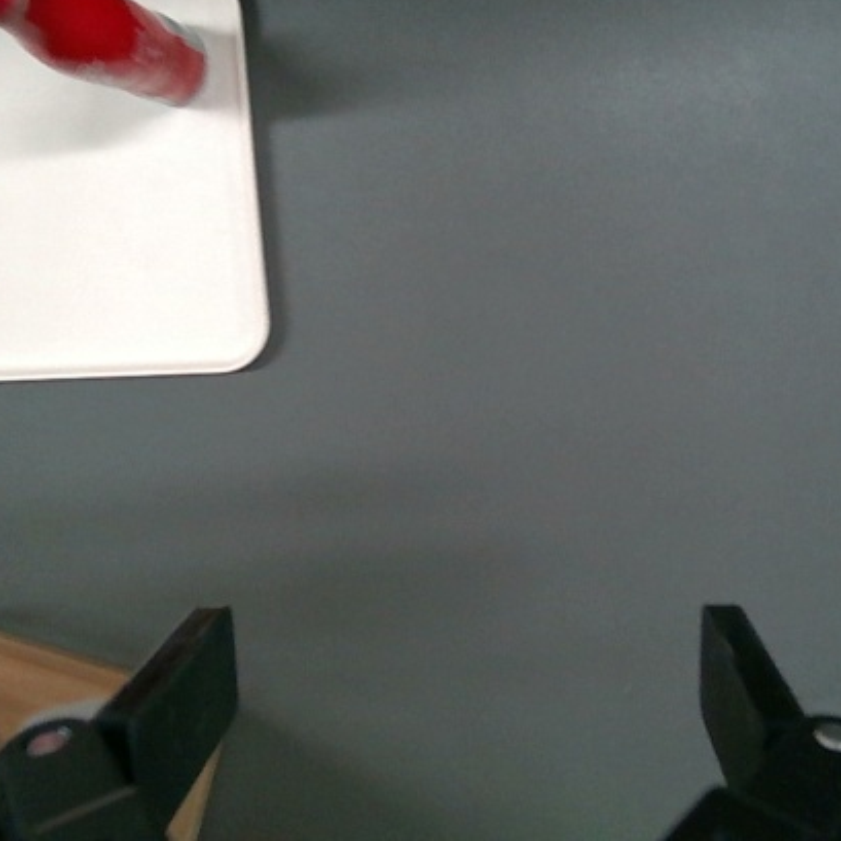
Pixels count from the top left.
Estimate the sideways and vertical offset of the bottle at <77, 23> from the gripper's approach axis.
It's 0.193 m left and 0.176 m up in the gripper's frame.
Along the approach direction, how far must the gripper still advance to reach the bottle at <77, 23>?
0.235 m.
